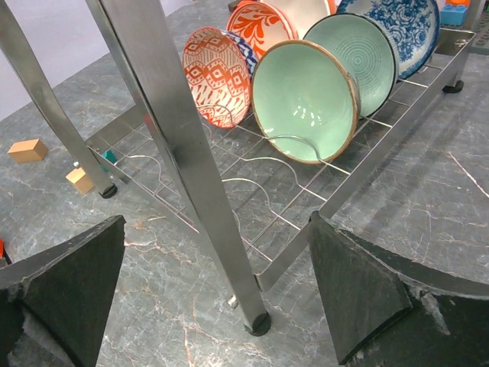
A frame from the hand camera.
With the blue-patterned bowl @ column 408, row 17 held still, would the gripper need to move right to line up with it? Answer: yep
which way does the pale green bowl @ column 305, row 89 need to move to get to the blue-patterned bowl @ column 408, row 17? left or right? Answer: right
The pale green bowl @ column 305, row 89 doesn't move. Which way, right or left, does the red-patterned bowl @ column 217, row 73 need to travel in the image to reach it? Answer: right
